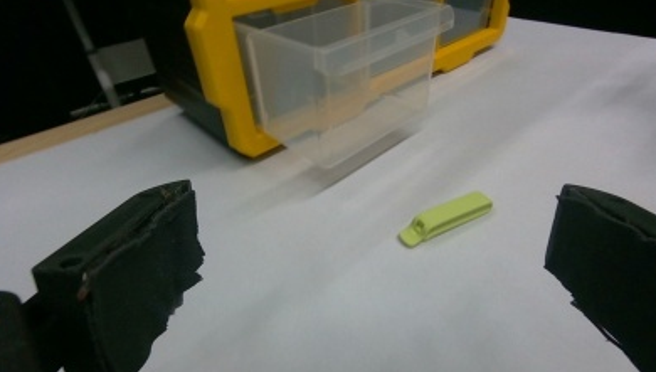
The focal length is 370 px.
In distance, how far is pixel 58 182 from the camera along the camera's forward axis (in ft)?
0.956

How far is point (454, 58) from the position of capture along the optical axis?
41.2 centimetres

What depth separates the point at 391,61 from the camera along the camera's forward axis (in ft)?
0.770

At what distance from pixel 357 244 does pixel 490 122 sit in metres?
0.189

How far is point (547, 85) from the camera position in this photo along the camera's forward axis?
0.373 metres

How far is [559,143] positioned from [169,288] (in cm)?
30.8

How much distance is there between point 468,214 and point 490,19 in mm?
349

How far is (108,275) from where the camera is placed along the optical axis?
0.062 meters

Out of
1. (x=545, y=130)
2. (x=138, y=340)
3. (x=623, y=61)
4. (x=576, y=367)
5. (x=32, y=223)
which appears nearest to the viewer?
(x=138, y=340)

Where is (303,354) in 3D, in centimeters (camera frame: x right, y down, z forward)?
(-1.1, 7.7, 16.7)

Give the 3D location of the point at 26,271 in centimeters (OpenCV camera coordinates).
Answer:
(-17.8, 5.1, 21.9)

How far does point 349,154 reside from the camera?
0.249 m

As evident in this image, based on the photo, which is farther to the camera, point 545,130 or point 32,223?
point 545,130

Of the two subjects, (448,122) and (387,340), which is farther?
(448,122)

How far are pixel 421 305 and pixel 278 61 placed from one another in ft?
0.519

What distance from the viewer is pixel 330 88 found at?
209mm

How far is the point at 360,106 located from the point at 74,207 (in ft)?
0.704

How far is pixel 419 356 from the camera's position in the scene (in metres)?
0.162

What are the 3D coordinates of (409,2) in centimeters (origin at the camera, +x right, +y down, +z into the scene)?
(5.9, -13.3, 26.2)

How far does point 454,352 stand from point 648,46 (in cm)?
50.4

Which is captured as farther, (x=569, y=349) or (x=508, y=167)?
(x=508, y=167)

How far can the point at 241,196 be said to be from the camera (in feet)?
0.861

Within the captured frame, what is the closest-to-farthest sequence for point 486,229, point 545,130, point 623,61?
point 486,229 < point 545,130 < point 623,61
